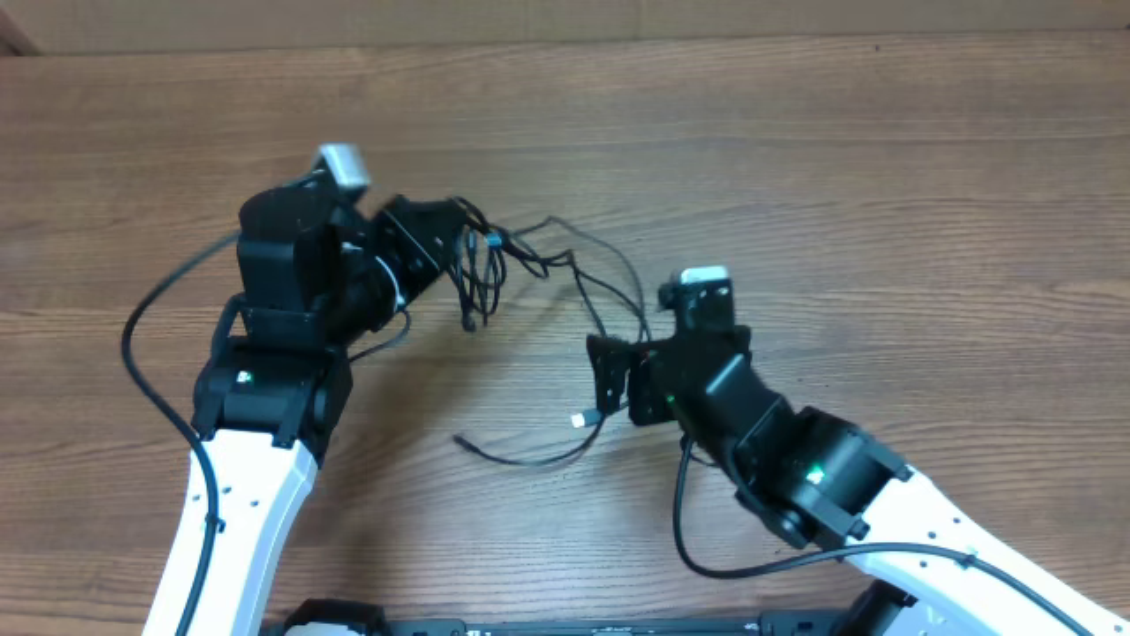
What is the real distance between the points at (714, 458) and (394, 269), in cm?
27.5
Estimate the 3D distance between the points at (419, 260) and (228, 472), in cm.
21.2
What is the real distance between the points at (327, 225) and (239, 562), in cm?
20.9
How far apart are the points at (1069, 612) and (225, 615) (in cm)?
45.5
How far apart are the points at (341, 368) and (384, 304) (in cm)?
8.2
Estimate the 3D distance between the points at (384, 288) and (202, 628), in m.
0.26
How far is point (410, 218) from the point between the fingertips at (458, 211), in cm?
10.2
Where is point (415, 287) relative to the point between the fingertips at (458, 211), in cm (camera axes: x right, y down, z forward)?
-2.3, 6.9, -7.3
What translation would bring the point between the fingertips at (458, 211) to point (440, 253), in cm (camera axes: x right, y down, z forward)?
-0.1, 4.4, -9.4
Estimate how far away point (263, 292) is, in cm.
50.8
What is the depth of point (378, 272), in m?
0.60
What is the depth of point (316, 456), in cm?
51.4
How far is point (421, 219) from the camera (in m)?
0.68
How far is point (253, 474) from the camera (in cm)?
46.5
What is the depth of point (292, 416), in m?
0.48
